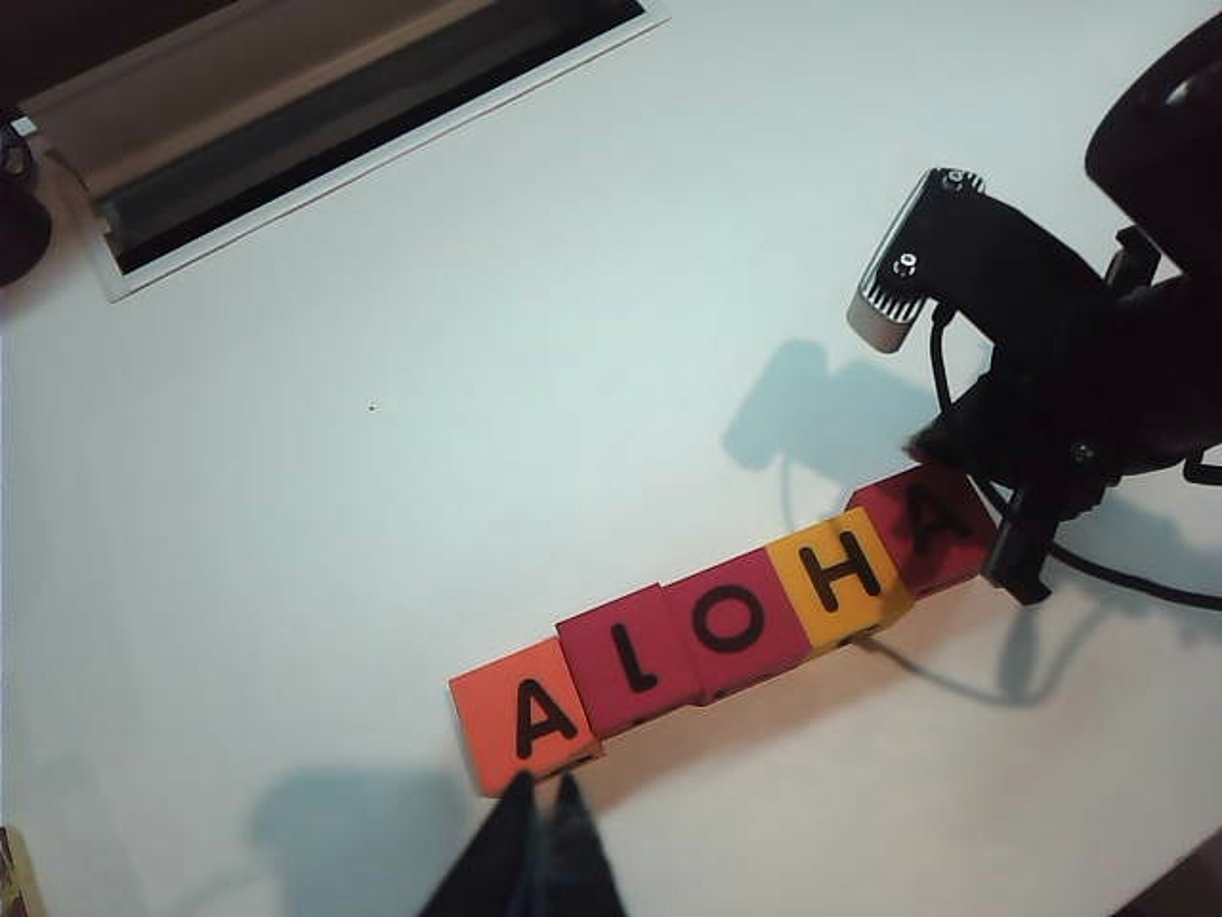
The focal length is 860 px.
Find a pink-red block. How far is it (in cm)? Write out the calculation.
Location: (936, 526)
Endpoints: (896, 476), (970, 578)
Apparent size = √((970 - 896)² + (578 - 476)²) = 126 px
True size ≈ 5.5 cm
Depth = focal length × true size / apparent size = 860 × 5.5 / 126 = 37.5 cm
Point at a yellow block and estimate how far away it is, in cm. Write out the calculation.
Location: (837, 572)
Endpoints: (817, 524), (864, 631)
Apparent size = √((864 - 817)² + (631 - 524)²) = 117 px
True size ≈ 5.1 cm
Depth = focal length × true size / apparent size = 860 × 5.1 / 117 = 37.5 cm
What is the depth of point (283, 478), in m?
0.473
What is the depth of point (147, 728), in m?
0.425
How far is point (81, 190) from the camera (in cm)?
55.8
